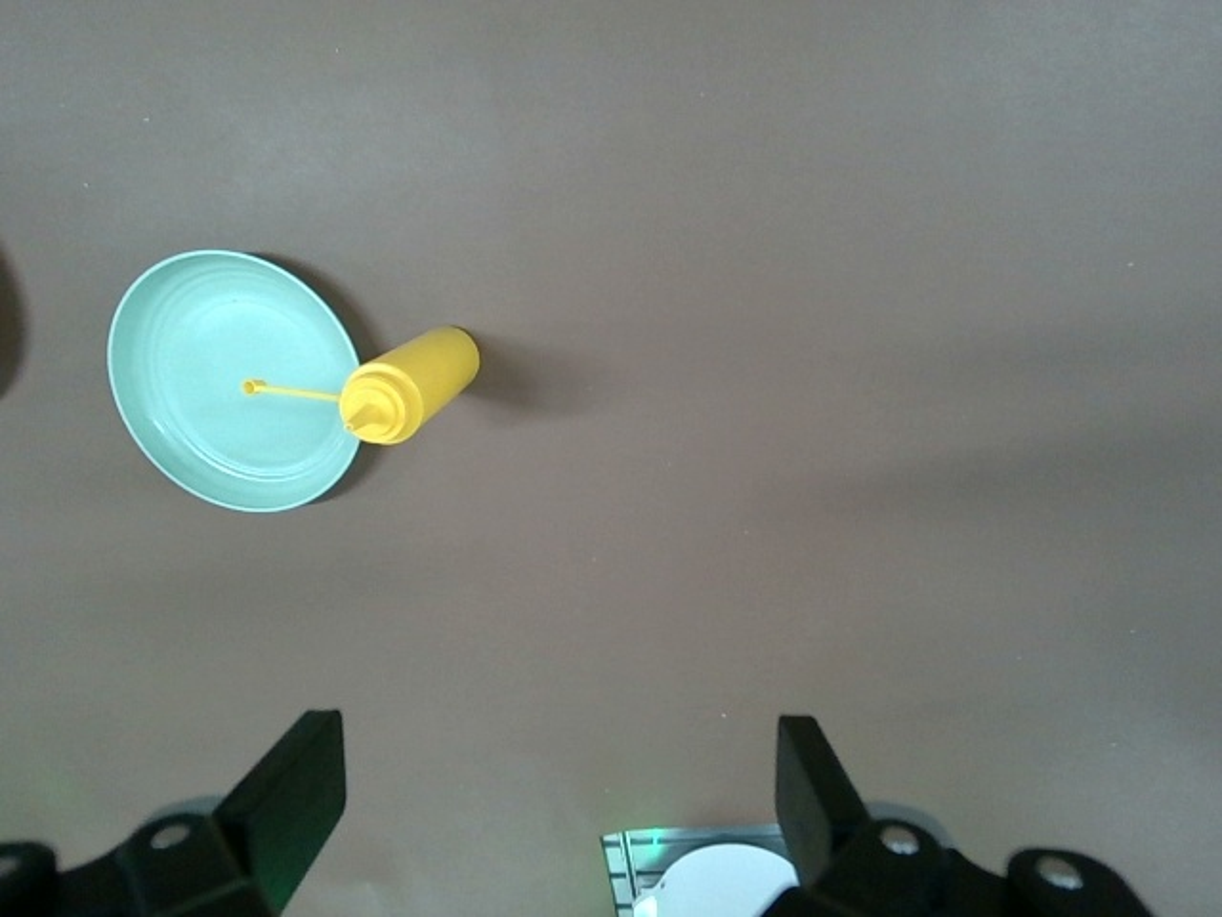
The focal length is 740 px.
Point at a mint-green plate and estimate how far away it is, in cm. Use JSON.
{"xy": [210, 319], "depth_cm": 55.0}
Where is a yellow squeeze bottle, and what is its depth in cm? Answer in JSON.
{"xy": [396, 390], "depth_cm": 39.9}
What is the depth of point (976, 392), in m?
0.515
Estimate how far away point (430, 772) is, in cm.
67.5
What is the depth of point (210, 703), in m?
0.674
